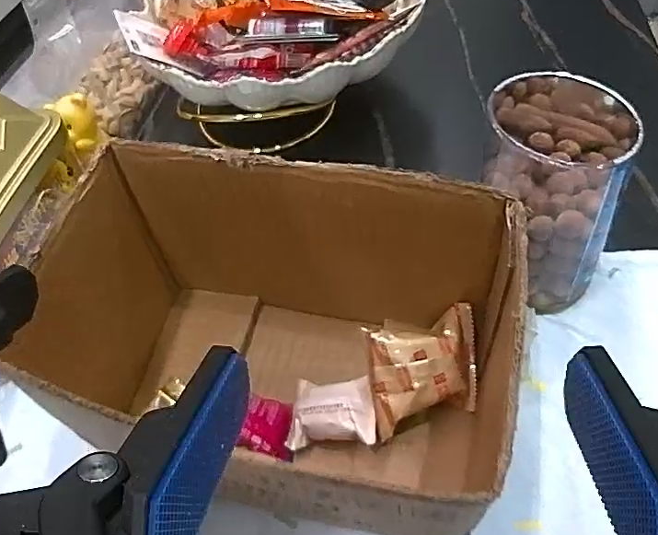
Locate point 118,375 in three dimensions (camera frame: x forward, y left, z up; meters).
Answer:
(0.348, 0.138, -0.072)

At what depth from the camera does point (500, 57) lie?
1.872ft

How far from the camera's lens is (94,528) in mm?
75

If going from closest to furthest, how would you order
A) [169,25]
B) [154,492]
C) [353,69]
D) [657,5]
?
[154,492], [353,69], [169,25], [657,5]

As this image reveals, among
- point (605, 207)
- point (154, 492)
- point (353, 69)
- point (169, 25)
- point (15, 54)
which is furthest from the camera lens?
point (15, 54)

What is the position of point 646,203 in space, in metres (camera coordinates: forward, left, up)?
(0.434, -0.273, 0.050)

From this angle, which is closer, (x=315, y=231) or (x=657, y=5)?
(x=315, y=231)

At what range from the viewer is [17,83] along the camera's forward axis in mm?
1400

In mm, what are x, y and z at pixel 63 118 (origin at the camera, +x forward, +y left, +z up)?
(455, 240, 124)

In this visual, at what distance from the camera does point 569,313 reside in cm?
37.8

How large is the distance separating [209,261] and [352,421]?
0.464 ft

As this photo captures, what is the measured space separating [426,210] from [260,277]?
0.137 meters

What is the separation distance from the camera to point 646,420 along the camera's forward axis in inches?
3.52

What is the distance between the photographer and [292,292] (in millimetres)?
377

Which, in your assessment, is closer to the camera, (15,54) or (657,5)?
(657,5)

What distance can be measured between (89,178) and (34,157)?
0.447 ft

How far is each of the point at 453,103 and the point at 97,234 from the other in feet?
1.206

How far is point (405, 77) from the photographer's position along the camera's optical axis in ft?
1.842

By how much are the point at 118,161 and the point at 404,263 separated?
0.581 ft

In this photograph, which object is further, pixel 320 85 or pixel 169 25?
pixel 169 25

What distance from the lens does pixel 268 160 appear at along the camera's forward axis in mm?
283

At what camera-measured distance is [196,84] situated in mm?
413

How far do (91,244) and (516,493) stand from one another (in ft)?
0.942
